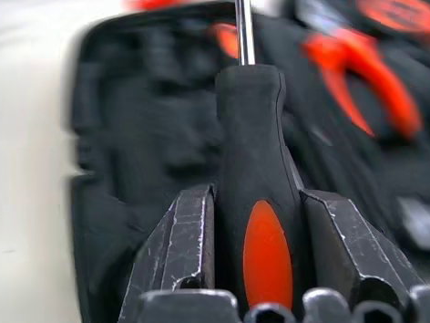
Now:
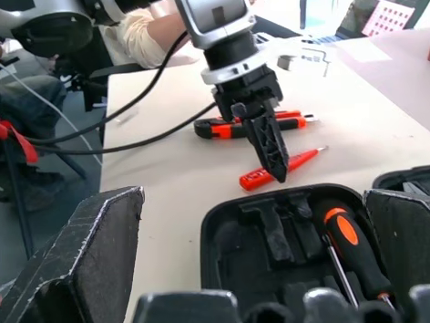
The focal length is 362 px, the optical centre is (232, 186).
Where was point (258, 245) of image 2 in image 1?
[143, 70]
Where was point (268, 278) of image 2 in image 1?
[149, 101]
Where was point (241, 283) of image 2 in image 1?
[120, 107]
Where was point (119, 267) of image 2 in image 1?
on the gripper
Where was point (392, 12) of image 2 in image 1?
out of view
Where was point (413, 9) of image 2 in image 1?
out of view
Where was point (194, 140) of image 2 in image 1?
out of view
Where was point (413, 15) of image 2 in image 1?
out of view
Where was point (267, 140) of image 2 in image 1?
out of view
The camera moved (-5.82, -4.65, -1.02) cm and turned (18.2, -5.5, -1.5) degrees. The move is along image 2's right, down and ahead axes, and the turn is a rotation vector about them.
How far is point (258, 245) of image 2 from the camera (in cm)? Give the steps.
Same point in image 1: (143, 70)
Lens distortion: small
Without the rotation = (143, 70) rotated by (-18.2, 5.5, 1.5) degrees = (184, 188)
Shift in x = 184 - 258 = -74 px
Pixels from centre = 184 - 232 = -48 px
Depth = (focal length × move right - pixels from centre × move ahead) / shift = (362 × (-5.82) - (-48) × (-1.02)) / (-74) = (-2106.84 - 48.96) / (-74) = -2155.8 / (-74) = 29.1 cm
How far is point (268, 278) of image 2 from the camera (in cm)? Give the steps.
Same point in image 1: (149, 101)
Lens distortion: small
Without the rotation = (149, 101) rotated by (-18.2, 5.5, 1.5) degrees = (187, 216)
Shift in x = 187 - 268 = -81 px
Pixels from centre = 187 - 232 = -45 px
Depth = (focal length × move right - pixels from centre × move ahead) / shift = (362 × (-5.82) - (-45) × (-1.02)) / (-81) = (-2106.84 - 45.9) / (-81) = -2152.74 / (-81) = 26.6 cm
